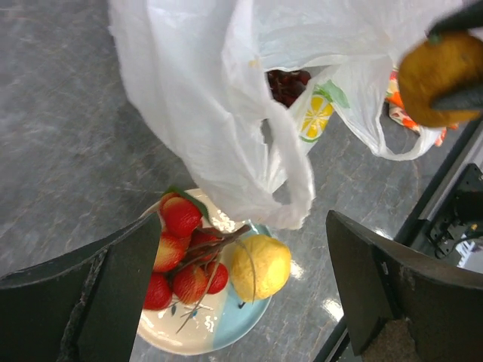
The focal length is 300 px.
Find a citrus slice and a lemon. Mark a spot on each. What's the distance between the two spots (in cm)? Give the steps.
Citrus slice: at (321, 109), depth ≈ 37.4 cm
Lemon: at (270, 254), depth ≈ 34.5 cm
Offset in the image plane ≈ 18.8 cm
Depth offset = 37.4 - 34.5 = 2.9 cm
Total distance = √(offset in the image plane² + depth offset²) = √(18.8² + 2.9²) = 19.0 cm
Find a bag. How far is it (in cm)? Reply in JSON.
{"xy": [197, 56], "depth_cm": 28.2}
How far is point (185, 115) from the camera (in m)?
0.284
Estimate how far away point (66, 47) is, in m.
0.357
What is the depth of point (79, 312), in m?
0.078
